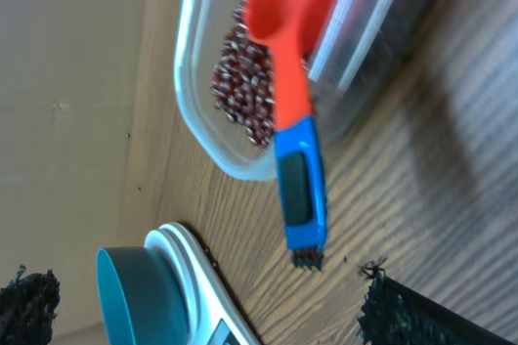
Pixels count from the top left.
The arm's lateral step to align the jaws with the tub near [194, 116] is 0.015 metres left.
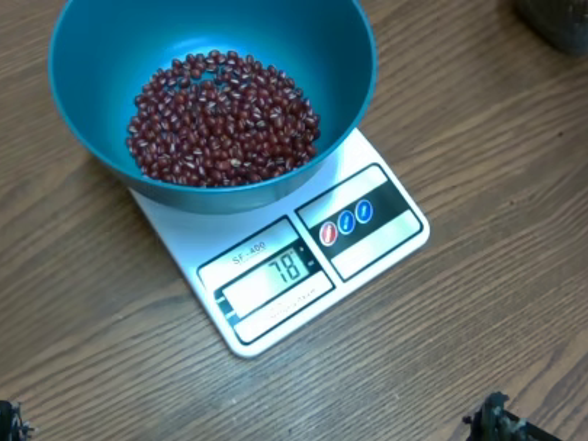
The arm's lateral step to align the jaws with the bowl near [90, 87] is 0.091 metres left.
